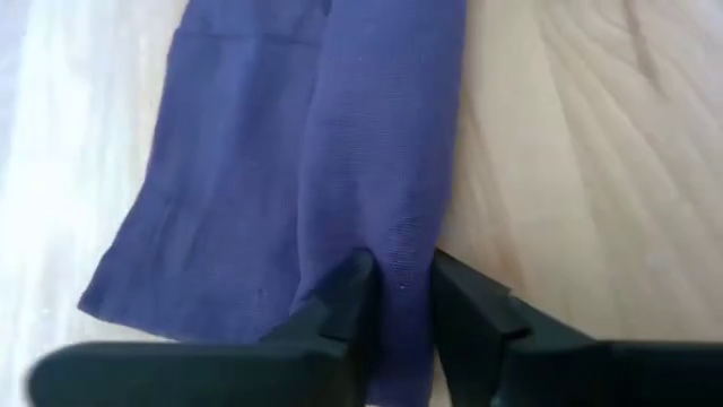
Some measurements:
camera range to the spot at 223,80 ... 13.6 centimeters
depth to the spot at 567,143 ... 10.2 centimeters
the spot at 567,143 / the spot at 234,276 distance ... 10.9 centimeters
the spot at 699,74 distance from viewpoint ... 9.7 centimeters
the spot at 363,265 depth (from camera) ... 9.1 centimeters
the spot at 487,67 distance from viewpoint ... 11.3 centimeters
